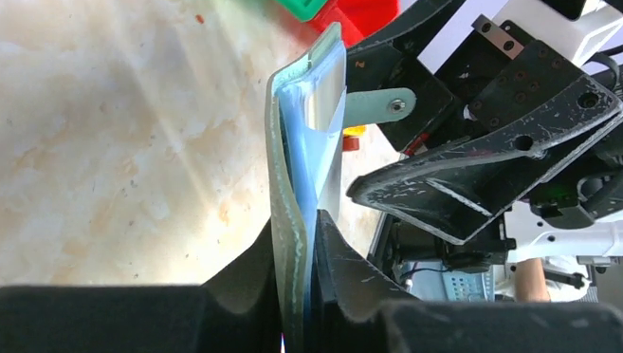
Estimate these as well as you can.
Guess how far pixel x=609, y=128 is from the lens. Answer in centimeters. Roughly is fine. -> 19 cm
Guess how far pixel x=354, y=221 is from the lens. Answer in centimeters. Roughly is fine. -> 47 cm
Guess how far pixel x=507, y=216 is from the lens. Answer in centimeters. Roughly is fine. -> 49 cm
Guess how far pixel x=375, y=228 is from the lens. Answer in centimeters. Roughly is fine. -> 55 cm
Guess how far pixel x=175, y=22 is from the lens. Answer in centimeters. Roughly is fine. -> 24 cm
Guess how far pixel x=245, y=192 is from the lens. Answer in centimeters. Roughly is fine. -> 29 cm
